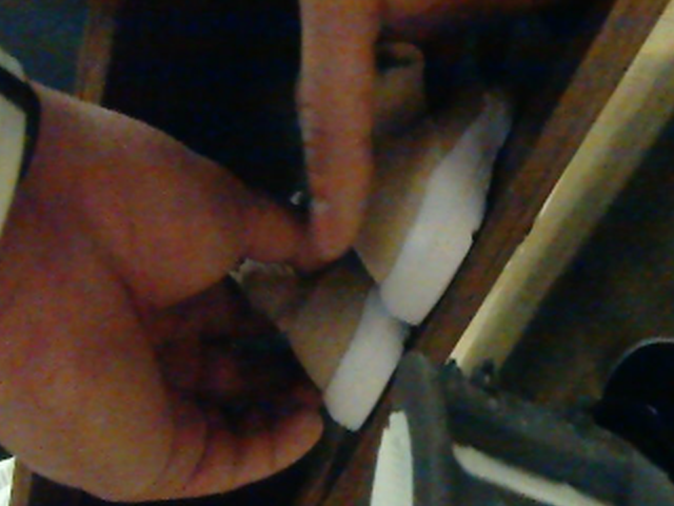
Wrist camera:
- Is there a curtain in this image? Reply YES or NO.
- NO
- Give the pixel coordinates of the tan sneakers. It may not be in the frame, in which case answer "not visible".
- (x=426, y=213)
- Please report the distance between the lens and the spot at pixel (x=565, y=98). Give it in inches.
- 5.7 inches
